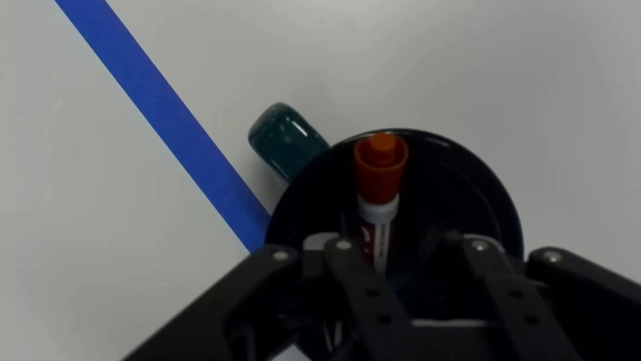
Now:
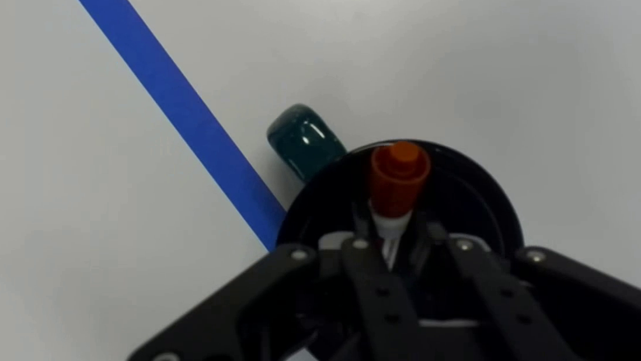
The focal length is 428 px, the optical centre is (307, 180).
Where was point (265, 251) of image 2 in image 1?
[246, 252]
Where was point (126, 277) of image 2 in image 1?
[109, 282]
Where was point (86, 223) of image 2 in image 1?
[69, 229]
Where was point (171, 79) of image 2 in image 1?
[153, 83]
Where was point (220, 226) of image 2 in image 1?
[204, 230]
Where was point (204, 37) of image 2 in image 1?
[185, 40]
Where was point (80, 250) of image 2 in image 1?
[63, 256]
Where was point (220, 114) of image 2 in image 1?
[202, 118]
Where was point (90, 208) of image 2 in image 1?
[72, 213]
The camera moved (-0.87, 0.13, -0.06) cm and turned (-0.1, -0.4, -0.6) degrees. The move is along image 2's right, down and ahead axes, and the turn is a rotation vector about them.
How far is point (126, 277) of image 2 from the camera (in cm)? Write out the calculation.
Match in image 1: (109, 282)
Lens distortion: small
Corrected for the turn = (109, 282) rotated by (0.1, 0.4, 0.6) degrees = (112, 279)
Disparity in x = 112 - 126 = -14 px
Pixels from centre = 112 - 307 = -195 px
Depth = (focal length * move right - pixels from centre * move ahead) / disparity = (428 * (-0.87) - (-195) * (-0.06)) / (-14) = (-372.36 - 11.7) / (-14) = -384.06 / (-14) = 27.4 cm
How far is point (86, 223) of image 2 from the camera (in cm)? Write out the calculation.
Match in image 1: (69, 229)
Lens distortion: small
Corrected for the turn = (69, 229) rotated by (0.1, 0.4, 0.6) degrees = (72, 226)
Disparity in x = 72 - 86 = -14 px
Pixels from centre = 72 - 307 = -235 px
Depth = (focal length * move right - pixels from centre * move ahead) / disparity = (428 * (-0.87) - (-235) * (-0.06)) / (-14) = (-372.36 - 14.1) / (-14) = -386.46 / (-14) = 27.6 cm
